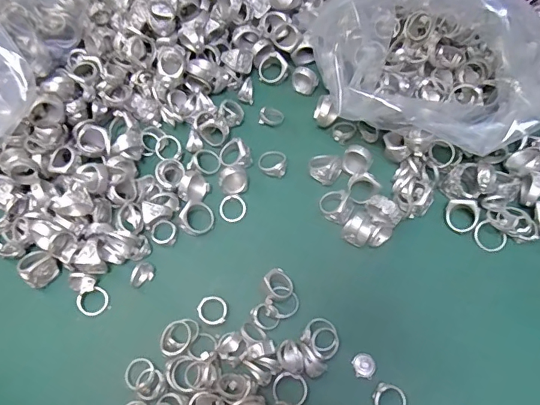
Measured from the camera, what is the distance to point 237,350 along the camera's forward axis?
1.103 ft

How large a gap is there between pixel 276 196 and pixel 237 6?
177mm

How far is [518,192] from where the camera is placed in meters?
0.38

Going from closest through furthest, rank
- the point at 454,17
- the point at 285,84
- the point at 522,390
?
1. the point at 522,390
2. the point at 454,17
3. the point at 285,84

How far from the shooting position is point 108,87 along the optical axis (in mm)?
420

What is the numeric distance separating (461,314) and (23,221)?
34.4 centimetres

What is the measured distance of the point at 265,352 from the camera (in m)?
0.32

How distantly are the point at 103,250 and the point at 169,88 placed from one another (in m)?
0.15

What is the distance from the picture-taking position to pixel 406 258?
1.201ft

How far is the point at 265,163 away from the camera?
1.325 feet

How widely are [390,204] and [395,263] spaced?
0.152 ft

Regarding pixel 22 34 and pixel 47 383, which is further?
pixel 22 34

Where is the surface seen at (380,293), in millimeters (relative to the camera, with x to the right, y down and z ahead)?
(85, 70, 357)

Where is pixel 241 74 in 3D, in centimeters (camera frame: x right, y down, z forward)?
(-2.6, -12.0, 43.8)

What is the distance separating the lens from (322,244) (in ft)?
1.23

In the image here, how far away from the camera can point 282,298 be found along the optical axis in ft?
1.15

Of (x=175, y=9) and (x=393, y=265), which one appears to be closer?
(x=393, y=265)

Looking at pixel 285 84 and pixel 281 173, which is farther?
pixel 285 84

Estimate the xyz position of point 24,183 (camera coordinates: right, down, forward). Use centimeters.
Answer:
(-20.1, -1.6, 38.2)

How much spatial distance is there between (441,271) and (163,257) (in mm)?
218

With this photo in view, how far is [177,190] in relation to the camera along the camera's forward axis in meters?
0.38

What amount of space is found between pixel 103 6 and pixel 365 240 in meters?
0.32

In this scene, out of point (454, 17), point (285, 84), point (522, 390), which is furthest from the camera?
point (285, 84)
